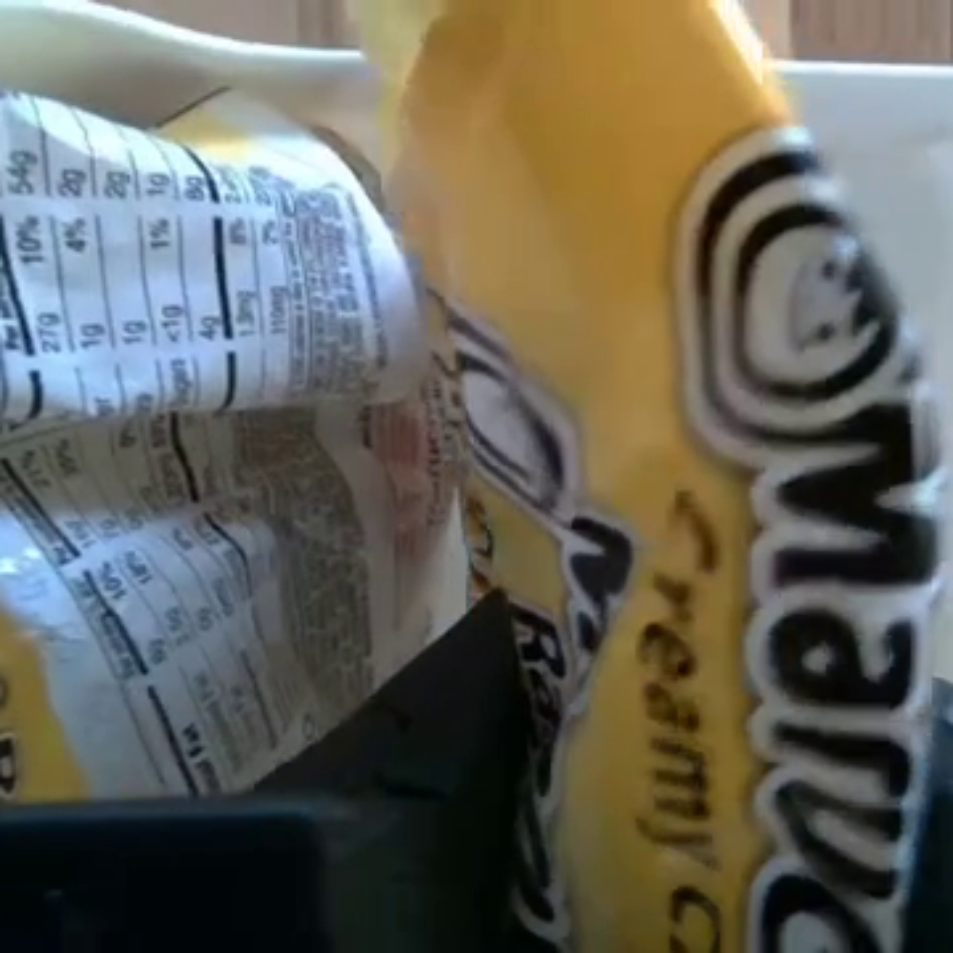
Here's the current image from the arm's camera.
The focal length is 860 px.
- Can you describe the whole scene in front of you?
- A yellow packet with bold dark lettering outlined in white stands close on the right, and crinkled wrappers printed with nutrition information are on the left. Dark gripper parts cover the bottom of the view. Behind the packets is the pale edge of what looks like a container, with a brown surface beyond it.
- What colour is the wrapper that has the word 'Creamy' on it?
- It is yellow.
- Aligning with the point at pixel <790, 504>. Lateral correction? Vertical correction, in centimetres? Reply in plain English.
- 0.4 centimetres to the right and 3.4 centimetres up, then it's aligned.
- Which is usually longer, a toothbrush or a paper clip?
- A toothbrush is usually longer.
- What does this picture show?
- It shows a close-up of shiny food packets, some yellow and some with printed nutrition tables, in or near a white container with dark gripper parts at the bottom.
